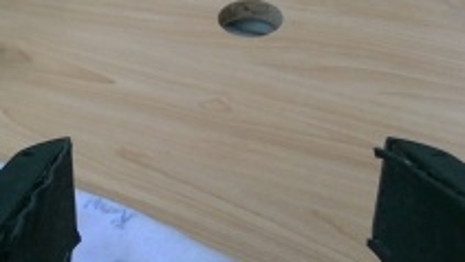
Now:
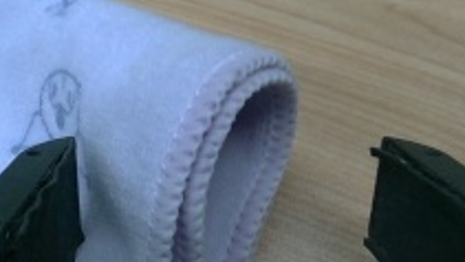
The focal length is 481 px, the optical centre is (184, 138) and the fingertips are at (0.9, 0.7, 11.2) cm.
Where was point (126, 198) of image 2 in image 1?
out of view
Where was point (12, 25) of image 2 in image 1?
[89, 227]
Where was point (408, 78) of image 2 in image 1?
out of view
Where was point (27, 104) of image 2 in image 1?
out of view
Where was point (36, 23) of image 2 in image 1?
[104, 229]
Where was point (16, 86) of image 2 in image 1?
out of view
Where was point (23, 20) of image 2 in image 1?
[96, 226]
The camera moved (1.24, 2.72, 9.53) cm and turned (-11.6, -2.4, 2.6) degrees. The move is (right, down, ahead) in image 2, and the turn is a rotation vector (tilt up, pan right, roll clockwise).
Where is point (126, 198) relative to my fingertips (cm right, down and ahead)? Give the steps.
Same point in image 1: out of view, so can't triangulate
Depth by eye ≈ 9.3 cm
Right of the camera = (x - centre x) * depth / focal length = (126 - 184) * 9.3 / 481 = -1.1 cm
Down from the camera = (y - centre y) * depth / focal length = (198 - 138) * 9.3 / 481 = 1.2 cm
Offset = (right, down, depth) - fingertips = (-1.1, 1.2, 9.3) - (0.9, 0.7, 11.2) = (-2.0, 0.5, -1.9) cm
Would the fingertips close on that exact spot? maybe
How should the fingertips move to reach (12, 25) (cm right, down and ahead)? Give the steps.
Same point in image 1: (89, 227)
Lens distortion: small
Corrected for the turn = (89, 227) rotated by (11.6, 2.4, -2.6) degrees = (113, 132)
Shift in y = 132 - 25 = 107 px
Pixels from centre = 132 - 138 = -6 px
Depth = (focal length * move down - pixels from centre * move ahead) / shift = (481 * 2.72 - (-6) * 9.53) / 107 = (1308.32 - (-57.18)) / 107 = 1365.5 / 107 = 12.8 cm
Right of the camera = (x - centre x) * depth / focal length = (12 - 184) * 12.8 / 481 = -4.6 cm
Down from the camera = (y - centre y) * depth / focal length = (25 - 138) * 12.8 / 481 = -3.0 cm
Offset = (right, down, depth) - fingertips = (-4.6, -3.0, 12.8) - (0.9, 0.7, 11.2) = (-5.5, -3.7, 1.6) cm
Would the fingertips close on that exact spot? no
